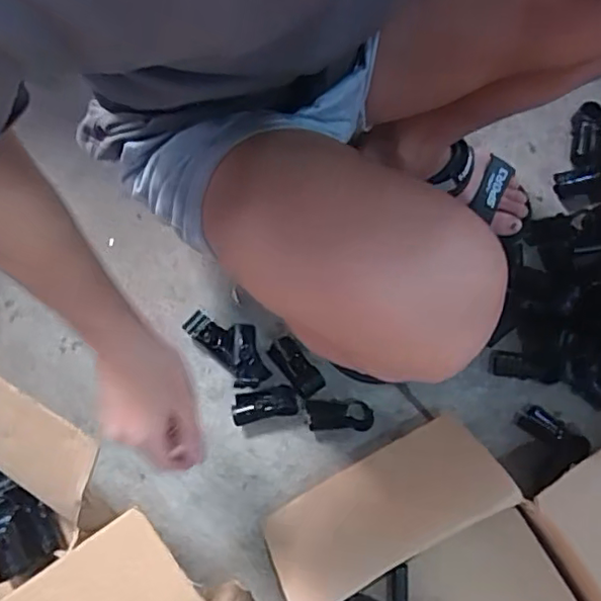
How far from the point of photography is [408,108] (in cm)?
61.9

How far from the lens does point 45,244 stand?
47.9 cm

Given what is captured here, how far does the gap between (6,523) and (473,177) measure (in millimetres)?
695

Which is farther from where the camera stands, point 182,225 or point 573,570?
point 573,570

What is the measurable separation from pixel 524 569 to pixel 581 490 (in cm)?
11.0

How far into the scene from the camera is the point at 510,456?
749mm

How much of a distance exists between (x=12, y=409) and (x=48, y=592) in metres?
0.181

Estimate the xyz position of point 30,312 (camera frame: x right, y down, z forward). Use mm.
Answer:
(-367, 16, 825)

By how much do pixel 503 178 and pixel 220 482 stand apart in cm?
54.0

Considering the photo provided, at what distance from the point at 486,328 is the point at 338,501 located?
1.207 ft

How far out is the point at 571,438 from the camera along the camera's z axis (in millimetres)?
753

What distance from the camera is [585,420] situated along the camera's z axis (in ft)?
2.531

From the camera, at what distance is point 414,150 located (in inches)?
28.93

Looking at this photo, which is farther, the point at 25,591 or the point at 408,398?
the point at 408,398

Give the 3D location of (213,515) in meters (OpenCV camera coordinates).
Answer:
(-0.108, 0.268, 0.758)

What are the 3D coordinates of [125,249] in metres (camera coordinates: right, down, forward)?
(-0.241, -0.071, 0.837)

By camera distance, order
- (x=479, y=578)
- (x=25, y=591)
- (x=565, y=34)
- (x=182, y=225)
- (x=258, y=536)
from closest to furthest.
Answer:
1. (x=565, y=34)
2. (x=182, y=225)
3. (x=25, y=591)
4. (x=479, y=578)
5. (x=258, y=536)

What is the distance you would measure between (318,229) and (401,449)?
15.79 inches

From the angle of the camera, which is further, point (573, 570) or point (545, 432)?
point (545, 432)

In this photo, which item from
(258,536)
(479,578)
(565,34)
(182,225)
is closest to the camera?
(565,34)

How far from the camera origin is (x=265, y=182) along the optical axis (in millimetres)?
450

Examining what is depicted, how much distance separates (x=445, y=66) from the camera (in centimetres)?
55.3

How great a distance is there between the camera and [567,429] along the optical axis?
759 millimetres
